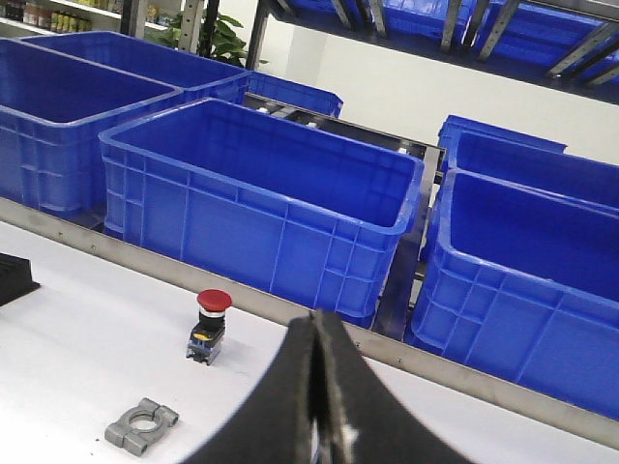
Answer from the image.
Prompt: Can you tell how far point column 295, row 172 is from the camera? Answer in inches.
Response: Maybe 35.6 in.

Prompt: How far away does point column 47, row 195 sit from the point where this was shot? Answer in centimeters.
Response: It's roughly 70.9 cm from the lens.

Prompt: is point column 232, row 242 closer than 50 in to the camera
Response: Yes.

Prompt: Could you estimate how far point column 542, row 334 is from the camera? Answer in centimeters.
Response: It's 55.6 cm away.

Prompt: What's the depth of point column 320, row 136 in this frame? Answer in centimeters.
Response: It's about 86.6 cm away.

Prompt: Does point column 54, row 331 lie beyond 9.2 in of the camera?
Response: Yes.

